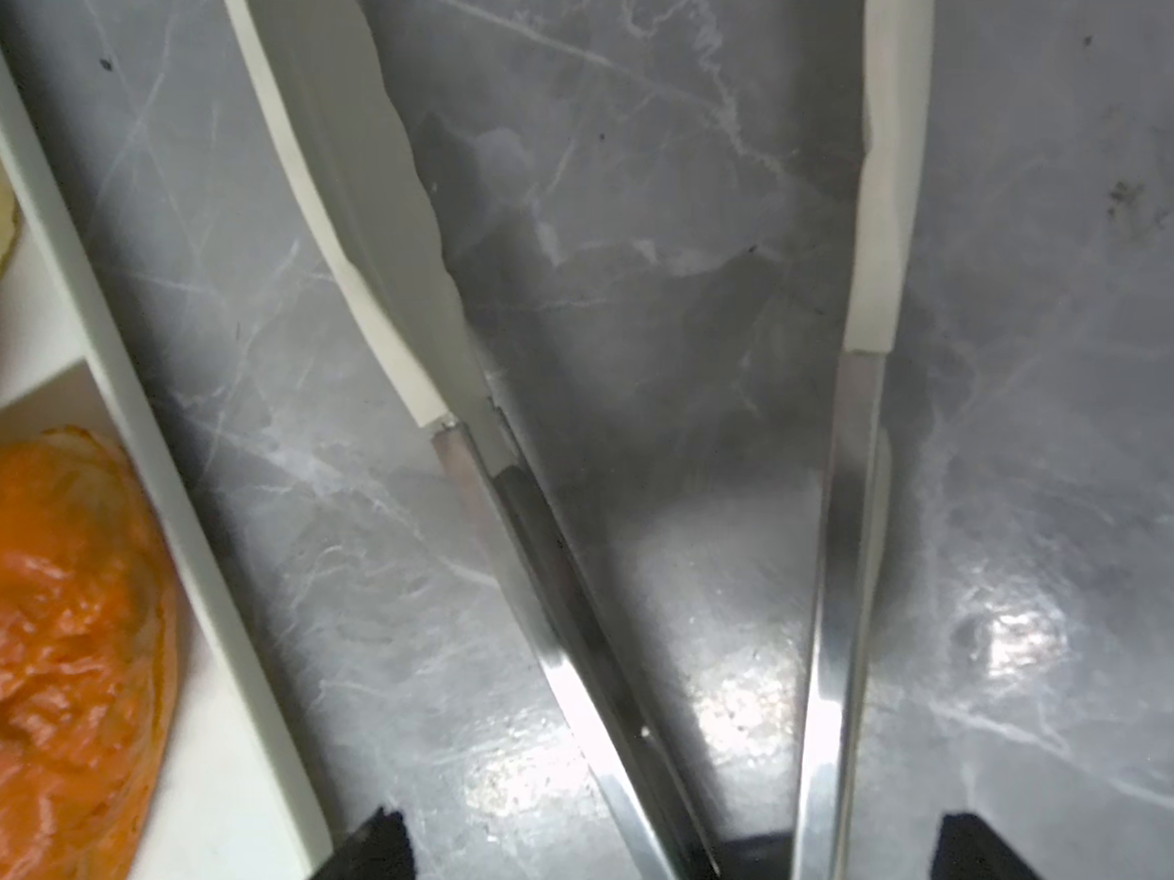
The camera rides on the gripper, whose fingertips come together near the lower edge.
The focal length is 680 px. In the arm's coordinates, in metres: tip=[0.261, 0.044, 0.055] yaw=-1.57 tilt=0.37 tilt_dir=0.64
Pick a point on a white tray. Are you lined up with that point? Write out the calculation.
White tray: at (22, 368)
Spot straight below the gripper: (708, 687)
Offset right in the picture ≈ -0.154 m
Offset up in the picture ≈ 0.060 m
Picture right, in the arm's axes = (cos(yaw), sin(yaw)) = (cos(-1.57), sin(-1.57)) = (0.001, -1.000)
Picture up, in the arm's axes = (-sin(yaw), cos(yaw)) = (1.000, 0.001)
Move = offset right · picture right + offset up · picture up = -0.154 · (0.001, -1.000) + 0.060 · (1.000, 0.001) = (0.060, 0.154) m
Target = tip + move = (0.261, 0.044) + (0.060, 0.154) = (0.321, 0.198) m
Length of the move = √(0.060² + 0.154²) = 0.165 m
Lined up (within 0.02 m)? 0.165 ≥ 0.02, so no
